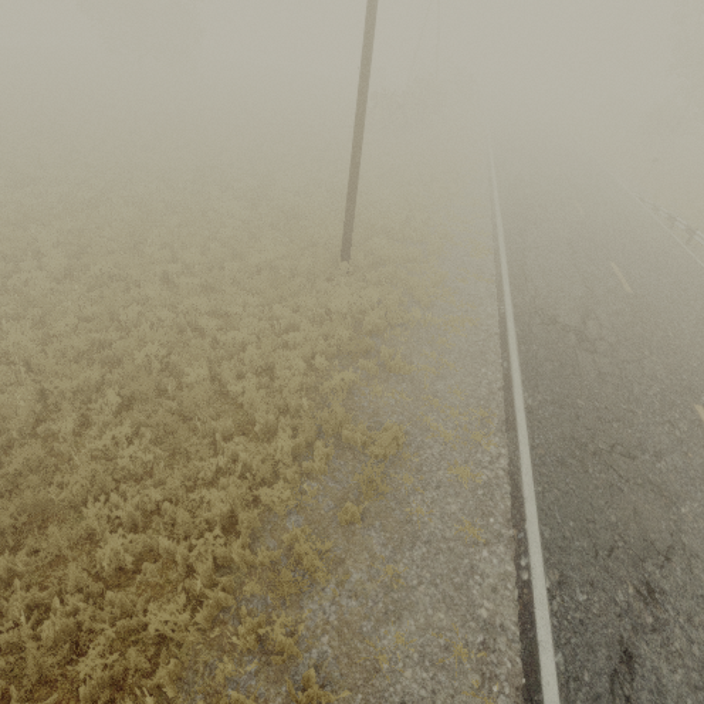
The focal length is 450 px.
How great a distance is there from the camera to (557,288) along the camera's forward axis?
13.5 m

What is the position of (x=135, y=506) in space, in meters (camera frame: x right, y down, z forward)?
(-3.10, 2.18, 6.52)

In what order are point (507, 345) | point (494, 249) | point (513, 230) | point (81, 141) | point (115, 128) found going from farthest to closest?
point (115, 128) > point (81, 141) > point (513, 230) > point (494, 249) > point (507, 345)

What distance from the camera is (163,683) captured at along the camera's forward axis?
491 centimetres

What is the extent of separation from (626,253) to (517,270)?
520cm

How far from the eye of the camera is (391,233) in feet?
51.6

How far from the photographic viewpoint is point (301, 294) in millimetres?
11915

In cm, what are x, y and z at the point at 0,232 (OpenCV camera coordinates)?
(-961, -330, 1197)

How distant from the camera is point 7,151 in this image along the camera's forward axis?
59.6ft

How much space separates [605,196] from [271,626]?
24.5 meters

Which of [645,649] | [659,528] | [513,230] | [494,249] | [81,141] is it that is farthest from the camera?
[81,141]

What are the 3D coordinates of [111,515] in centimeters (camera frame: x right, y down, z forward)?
(-329, 222, 623)

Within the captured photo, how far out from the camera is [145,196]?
1586 cm

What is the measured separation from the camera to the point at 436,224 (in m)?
17.4

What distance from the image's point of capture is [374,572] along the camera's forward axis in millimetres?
6273

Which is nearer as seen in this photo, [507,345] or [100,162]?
[507,345]

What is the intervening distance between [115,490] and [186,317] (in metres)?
4.52

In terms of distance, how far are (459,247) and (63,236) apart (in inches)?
488

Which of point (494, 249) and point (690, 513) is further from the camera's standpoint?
point (494, 249)

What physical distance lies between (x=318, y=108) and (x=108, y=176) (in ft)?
71.4

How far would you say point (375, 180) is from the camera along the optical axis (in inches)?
776
